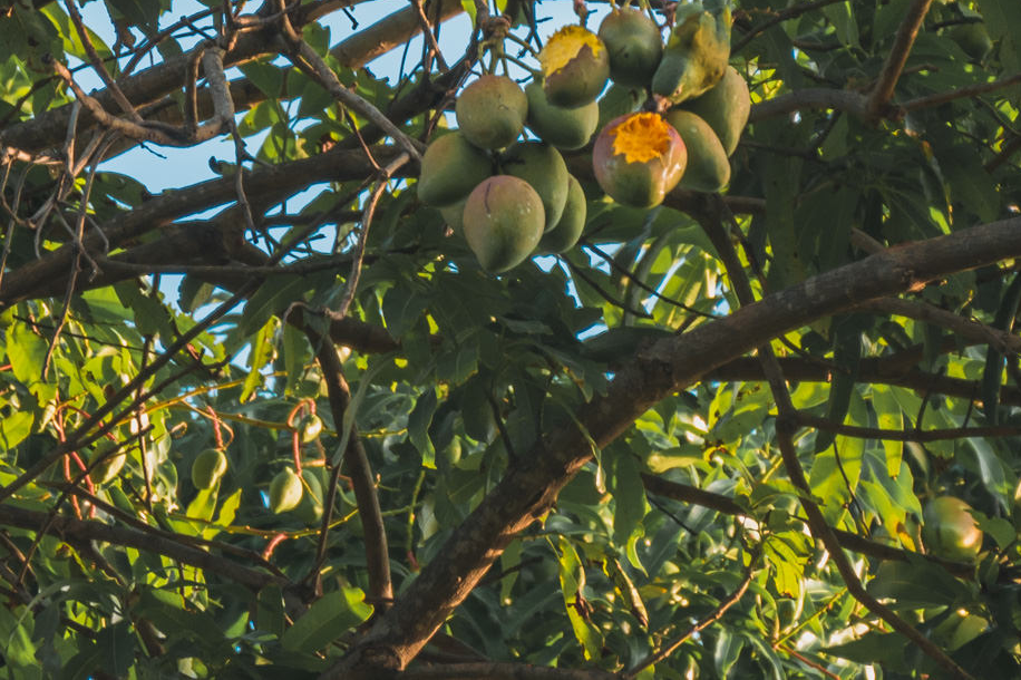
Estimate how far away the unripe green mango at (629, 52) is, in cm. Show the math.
Endpoints: (629, 7), (629, 86)
Real size ~ 8.2 cm
Size in pixels = 86 - 7 = 79 px
Focal length ~ 11520 px
Distance from the camera = focal length * real size / size in pixels = 11520 * 8.2 / 79 = 1195.7 cm
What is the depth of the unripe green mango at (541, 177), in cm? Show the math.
Endpoints: (509, 148), (559, 220)
Real size ~ 9.2 cm
Size in pixels = sqrt((559 - 509)**2 + (220 - 148)**2) = 88 px
Distance from the camera = focal length * real size / size in pixels = 11520 * 9.2 / 88 = 1204.4 cm
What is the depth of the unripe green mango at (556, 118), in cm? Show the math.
Endpoints: (525, 92), (599, 120)
Real size ~ 8.2 cm
Size in pixels = sqrt((599 - 525)**2 + (120 - 92)**2) = 79 px
Distance from the camera = focal length * real size / size in pixels = 11520 * 8.2 / 79 = 1195.7 cm
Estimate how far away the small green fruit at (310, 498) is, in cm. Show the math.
Endpoints: (315, 468), (309, 522)
Real size ~ 9.0 cm
Size in pixels = sqrt((315 - 309)**2 + (522 - 468)**2) = 54 px
Distance from the camera = focal length * real size / size in pixels = 11520 * 9.0 / 54 = 1920.0 cm
